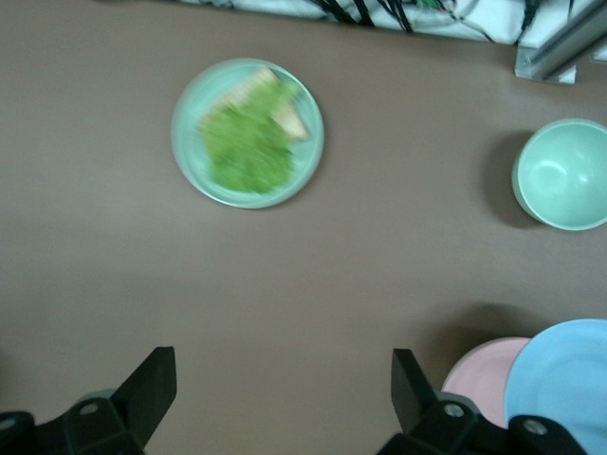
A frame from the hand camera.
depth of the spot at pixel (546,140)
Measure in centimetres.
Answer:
It's about 45.4 cm away.
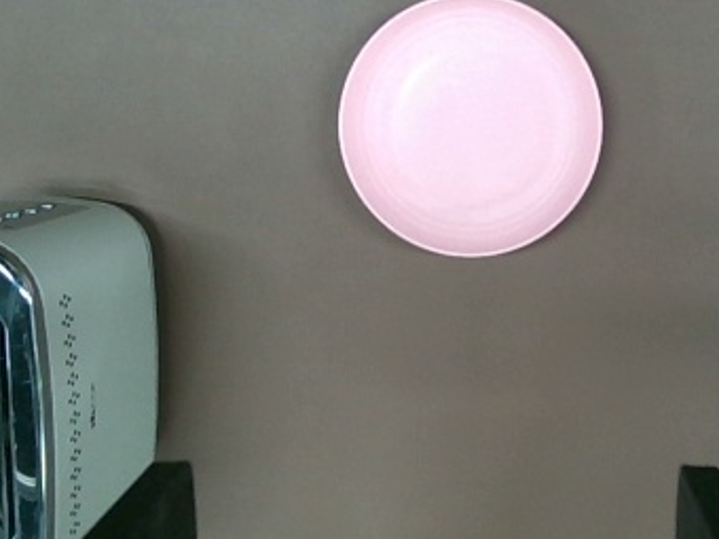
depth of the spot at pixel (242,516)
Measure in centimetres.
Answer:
It's about 74.0 cm away.
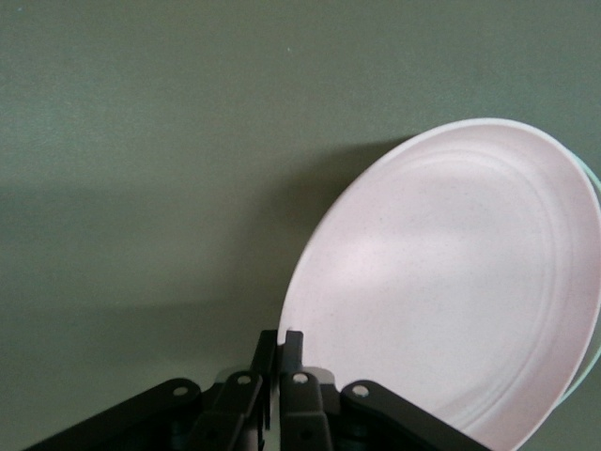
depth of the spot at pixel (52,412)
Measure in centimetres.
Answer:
It's about 21.2 cm away.
